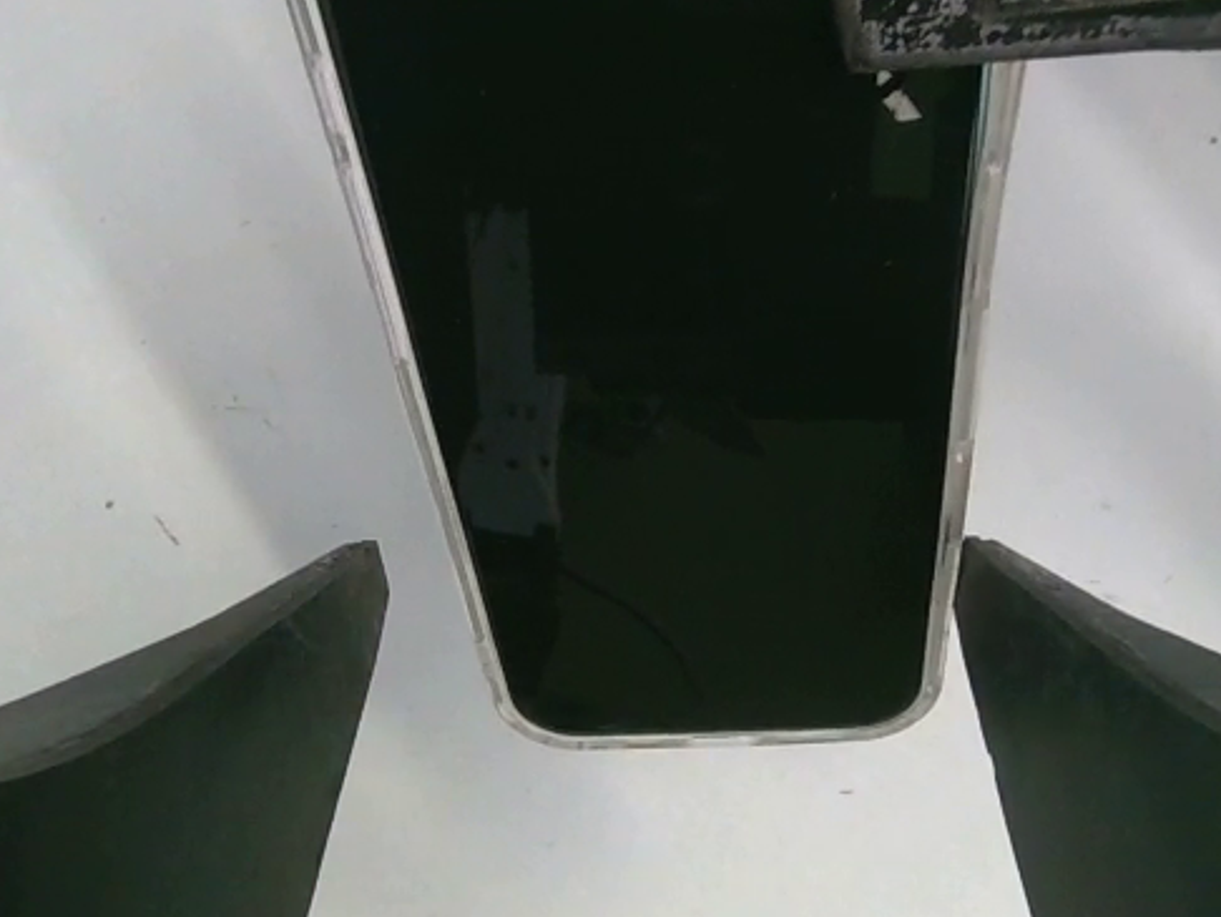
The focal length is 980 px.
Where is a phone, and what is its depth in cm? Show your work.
Pixel: (682, 255)
Edges: (373, 281), (986, 281)
Size in the image = 986 - 373 = 613 px
Actual size: about 7.4 cm
Distance = focal length * actual size / size in the image = 980 * 7.4 / 613 = 11.8 cm
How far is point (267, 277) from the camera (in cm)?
28.6
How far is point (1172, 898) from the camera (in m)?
0.083
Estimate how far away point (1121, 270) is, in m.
0.322
